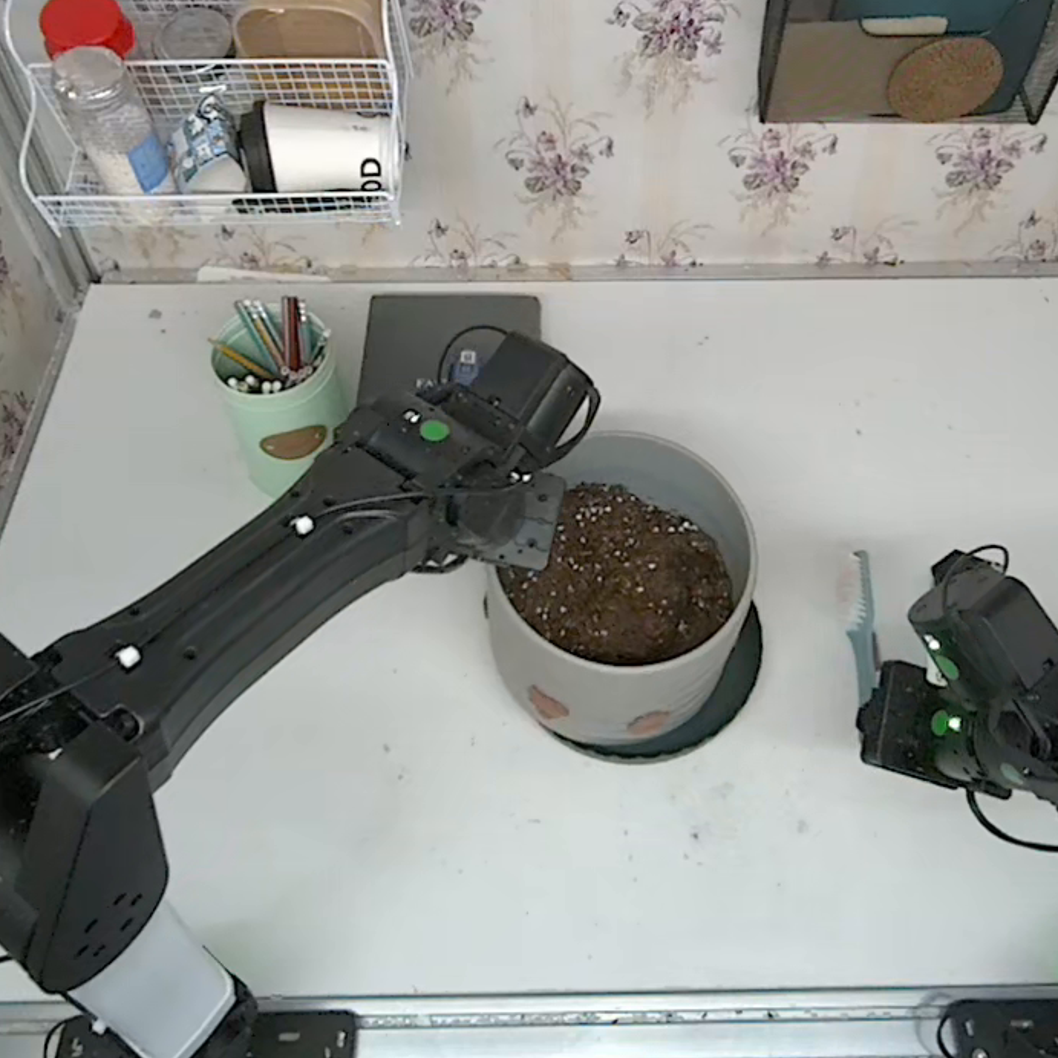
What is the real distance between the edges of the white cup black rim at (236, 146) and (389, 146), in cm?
12.5
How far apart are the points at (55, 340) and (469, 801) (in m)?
0.693
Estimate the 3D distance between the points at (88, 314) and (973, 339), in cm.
94.8
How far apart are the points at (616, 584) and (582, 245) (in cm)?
48.4
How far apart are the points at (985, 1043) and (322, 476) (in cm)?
59.8
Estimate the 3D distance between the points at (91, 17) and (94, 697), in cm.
67.8
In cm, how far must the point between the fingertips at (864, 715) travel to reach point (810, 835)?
12.1
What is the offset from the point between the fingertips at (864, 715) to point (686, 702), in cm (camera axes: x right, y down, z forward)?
-12.5, -0.4, 1.9
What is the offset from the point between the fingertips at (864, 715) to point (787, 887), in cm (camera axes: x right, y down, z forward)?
-4.8, 13.9, 3.5
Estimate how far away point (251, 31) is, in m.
0.911
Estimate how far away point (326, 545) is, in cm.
52.3
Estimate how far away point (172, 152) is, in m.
0.952
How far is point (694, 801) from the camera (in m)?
0.869
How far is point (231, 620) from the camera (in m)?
0.486
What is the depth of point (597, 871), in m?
0.838
